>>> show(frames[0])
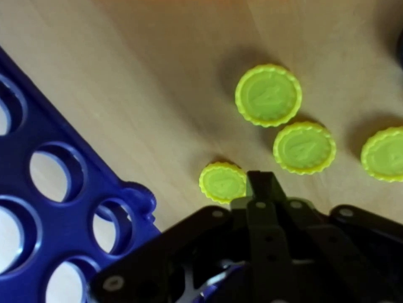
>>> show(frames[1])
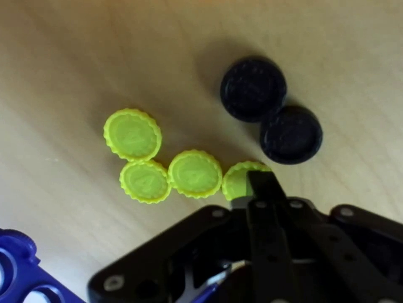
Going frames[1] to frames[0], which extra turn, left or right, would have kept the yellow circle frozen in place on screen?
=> right
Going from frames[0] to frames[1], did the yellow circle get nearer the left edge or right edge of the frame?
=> left edge
